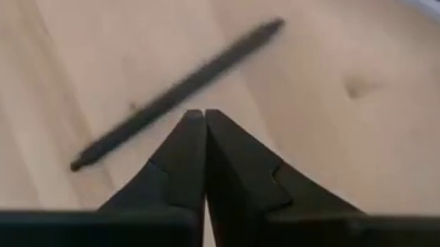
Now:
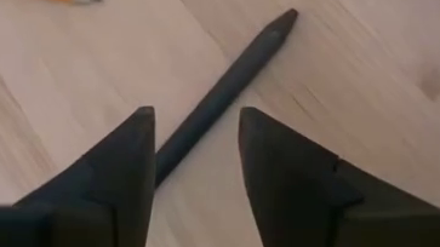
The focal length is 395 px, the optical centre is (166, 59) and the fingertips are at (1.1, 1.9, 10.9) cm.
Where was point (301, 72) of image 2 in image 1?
[274, 62]
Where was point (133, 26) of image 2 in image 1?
out of view
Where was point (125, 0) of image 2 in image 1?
out of view
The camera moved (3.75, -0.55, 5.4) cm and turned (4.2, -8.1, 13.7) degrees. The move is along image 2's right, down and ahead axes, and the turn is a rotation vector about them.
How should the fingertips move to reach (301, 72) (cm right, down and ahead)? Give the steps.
Match in image 1: (274, 62)
Lens distortion: small
With the camera's turn undone = (274, 62) rotated by (-4.2, 8.1, -13.7) degrees = (337, 58)
Parallax in x = 337 - 301 = 36 px
Pixels from centre = 337 - 166 = 171 px
Depth = (focal length * move right - pixels from centre * move ahead) / parallax = (395 * 3.75 - 171 * 5.4) / 36 = (1481.25 - 923.4) / 36 = 557.85 / 36 = 15.5 cm
Right of the camera = (x - centre x) * depth / focal length = (301 - 166) * 15.5 / 395 = 5.3 cm
Down from the camera = (y - centre y) * depth / focal length = (72 - 59) * 15.5 / 395 = 0.5 cm
Offset = (right, down, depth) - fingertips = (5.3, 0.5, 15.5) - (1.1, 1.9, 10.9) = (4.2, -1.4, 4.6) cm
Would the fingertips close on that exact spot? no
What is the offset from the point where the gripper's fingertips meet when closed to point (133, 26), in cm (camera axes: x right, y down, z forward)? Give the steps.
Match in image 1: out of view, so can't triangulate
Depth by eye ≈ 17.2 cm
Right of the camera = (x - centre x) * depth / focal length = (133 - 166) * 17.2 / 395 = -1.4 cm
Down from the camera = (y - centre y) * depth / focal length = (26 - 59) * 17.2 / 395 = -1.4 cm
Offset = (right, down, depth) - fingertips = (-1.4, -1.4, 17.2) - (1.1, 1.9, 10.9) = (-2.5, -3.3, 6.3) cm
Would the fingertips close on that exact spot? no
